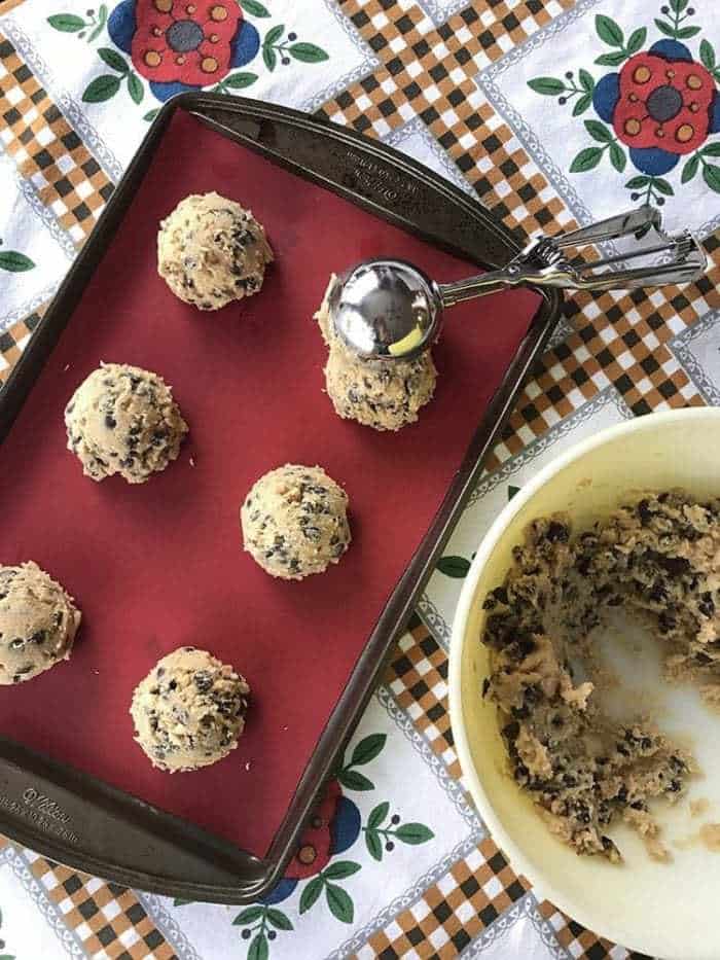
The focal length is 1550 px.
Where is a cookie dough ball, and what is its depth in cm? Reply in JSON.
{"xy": [374, 381], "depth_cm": 80.8}
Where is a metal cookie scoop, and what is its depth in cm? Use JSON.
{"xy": [422, 303], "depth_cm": 79.2}
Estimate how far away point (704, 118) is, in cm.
86.0
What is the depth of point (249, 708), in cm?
83.4
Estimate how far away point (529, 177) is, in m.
0.858
